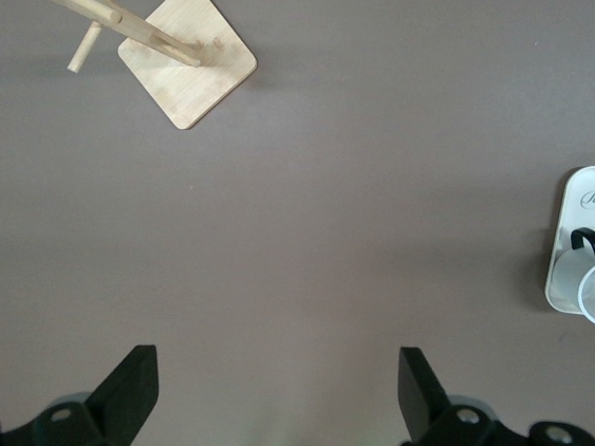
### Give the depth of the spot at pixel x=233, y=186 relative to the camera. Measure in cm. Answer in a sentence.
Relative to the camera, the spot at pixel x=233, y=186 sits at a depth of 64.9 centimetres.

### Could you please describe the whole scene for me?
The view shows a plain grey-brown surface with a wooden peg stand at the upper left. At the right edge, a white mug with a dark handle rests on a white tray-like item. Two black gripper fingers reach in from the bottom corners.

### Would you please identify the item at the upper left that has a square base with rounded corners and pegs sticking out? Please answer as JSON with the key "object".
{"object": "wooden peg stand"}

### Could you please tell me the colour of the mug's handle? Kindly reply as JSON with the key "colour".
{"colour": "black"}

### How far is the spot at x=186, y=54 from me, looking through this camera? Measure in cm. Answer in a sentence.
The spot at x=186, y=54 appears at a camera distance of 53.8 centimetres.

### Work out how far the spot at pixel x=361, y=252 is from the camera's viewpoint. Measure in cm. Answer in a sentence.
The depth at the spot at pixel x=361, y=252 is 64.3 centimetres.

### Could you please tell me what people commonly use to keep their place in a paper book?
A bookmark

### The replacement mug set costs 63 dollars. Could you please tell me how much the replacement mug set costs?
The replacement mug set costs 63 dollars.

